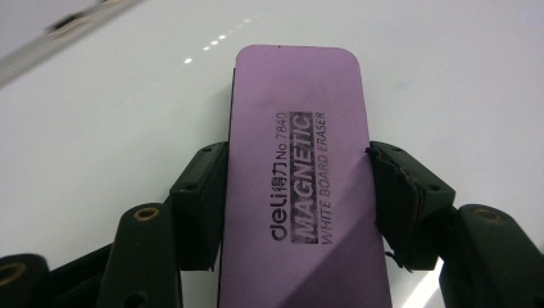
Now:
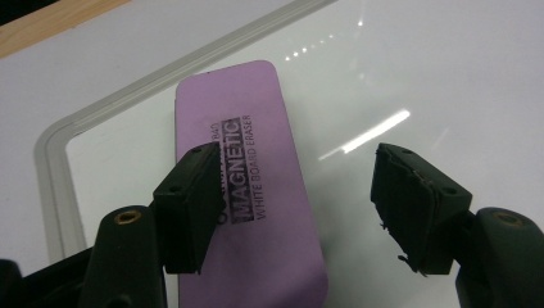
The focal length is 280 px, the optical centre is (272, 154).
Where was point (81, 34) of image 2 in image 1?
out of view
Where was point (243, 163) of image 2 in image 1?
moved
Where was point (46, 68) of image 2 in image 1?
out of view
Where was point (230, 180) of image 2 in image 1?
moved
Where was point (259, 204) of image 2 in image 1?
moved
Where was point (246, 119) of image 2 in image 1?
moved
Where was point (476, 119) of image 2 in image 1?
hidden
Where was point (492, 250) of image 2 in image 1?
on the gripper
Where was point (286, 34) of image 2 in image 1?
[10, 95]
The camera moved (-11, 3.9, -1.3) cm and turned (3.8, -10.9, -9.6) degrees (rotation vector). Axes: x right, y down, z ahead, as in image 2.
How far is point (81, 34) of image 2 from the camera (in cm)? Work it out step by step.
Same point in image 1: out of view, so can't triangulate
Estimated depth ≈ 23.1 cm
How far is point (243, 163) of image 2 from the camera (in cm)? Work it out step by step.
Same point in image 1: it moved, so can't triangulate
Estimated depth ≈ 12.6 cm
